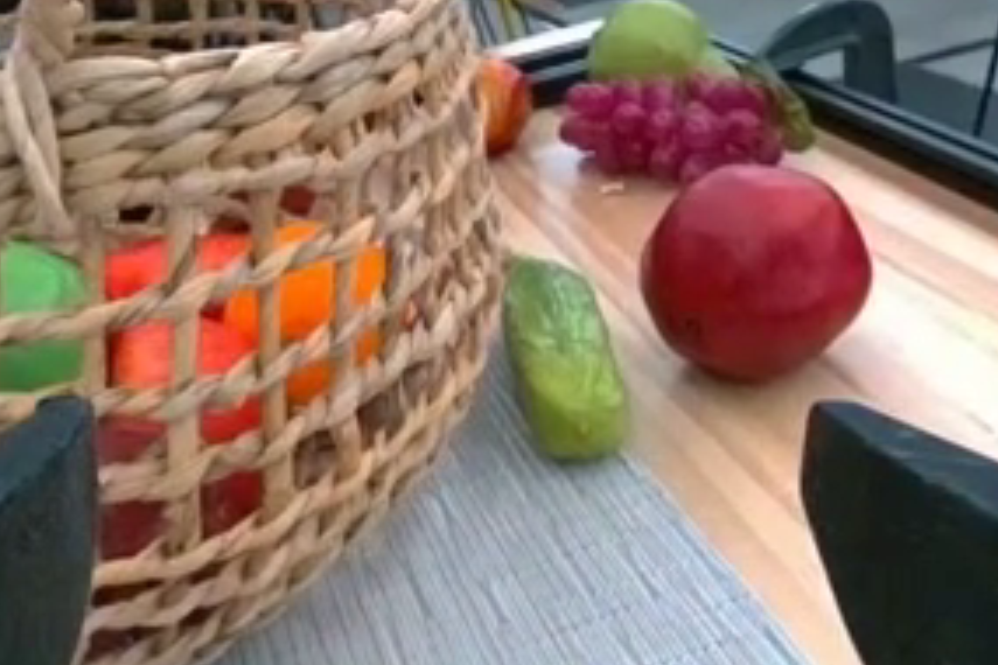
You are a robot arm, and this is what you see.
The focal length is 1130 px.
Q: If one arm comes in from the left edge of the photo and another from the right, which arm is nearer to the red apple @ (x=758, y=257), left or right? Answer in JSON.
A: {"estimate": "right"}
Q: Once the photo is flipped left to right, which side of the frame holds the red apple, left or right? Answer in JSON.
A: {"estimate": "left"}
